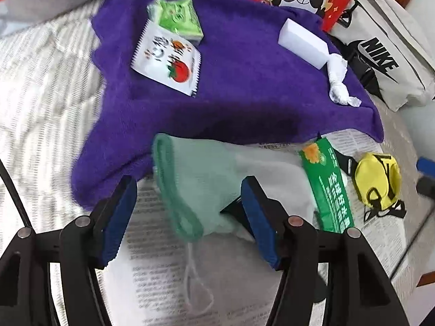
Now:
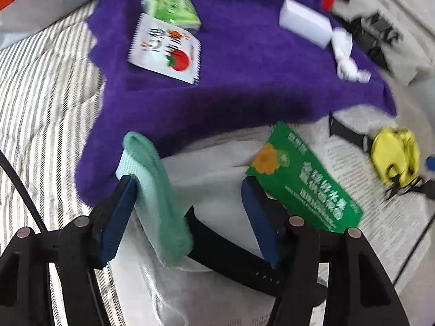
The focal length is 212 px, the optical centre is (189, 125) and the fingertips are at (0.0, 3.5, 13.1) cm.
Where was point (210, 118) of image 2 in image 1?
[206, 131]
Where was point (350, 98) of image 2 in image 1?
[340, 121]
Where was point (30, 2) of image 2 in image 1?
out of view
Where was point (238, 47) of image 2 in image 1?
[237, 63]
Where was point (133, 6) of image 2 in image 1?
[139, 11]
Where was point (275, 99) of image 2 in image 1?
[269, 117]
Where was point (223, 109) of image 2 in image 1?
[218, 124]
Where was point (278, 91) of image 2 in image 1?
[272, 109]
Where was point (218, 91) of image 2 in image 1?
[214, 105]
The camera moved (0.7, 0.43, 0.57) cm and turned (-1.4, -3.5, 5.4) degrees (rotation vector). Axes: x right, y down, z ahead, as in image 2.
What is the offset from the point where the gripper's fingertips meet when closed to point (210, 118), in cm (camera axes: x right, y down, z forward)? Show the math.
Same point in image 1: (206, 131)
Lens distortion: small
Corrected for the turn = (206, 131) rotated by (1.4, 3.5, -5.4) degrees = (219, 124)
Shift in x = 219 - 210 = 9 px, too small to triangulate
Depth by eye: about 14.8 cm
Right of the camera = (x - centre x) * depth / focal length = (210 - 189) * 14.8 / 212 = 1.5 cm
Down from the camera = (y - centre y) * depth / focal length = (118 - 125) * 14.8 / 212 = -0.5 cm
Offset = (right, down, depth) - fingertips = (1.5, -0.5, 14.8) - (0.0, 3.5, 13.1) = (1.5, -4.0, 1.7) cm
Would closing now pinch that exact spot? no
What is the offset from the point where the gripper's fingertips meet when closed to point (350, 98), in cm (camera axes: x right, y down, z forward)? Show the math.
Same point in image 1: (340, 121)
Lens distortion: too large to triangulate
Depth by eye: about 18.9 cm
Right of the camera: about 18.4 cm
Down from the camera: about -3.1 cm
Offset = (right, down, depth) - fingertips = (18.4, -3.1, 18.9) - (0.0, 3.5, 13.1) = (18.4, -6.6, 5.8) cm
Would closing now pinch that exact spot? no
